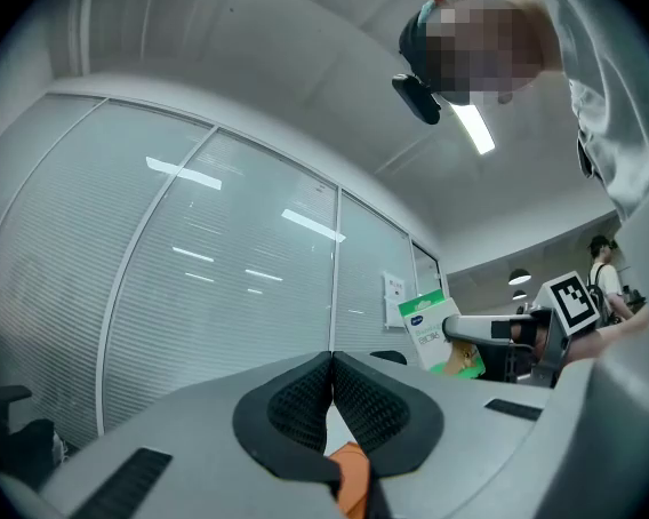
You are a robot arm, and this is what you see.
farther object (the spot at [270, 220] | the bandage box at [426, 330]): spot at [270, 220]
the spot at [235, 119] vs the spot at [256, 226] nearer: spot at [256, 226]
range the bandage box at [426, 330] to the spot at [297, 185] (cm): 135.4
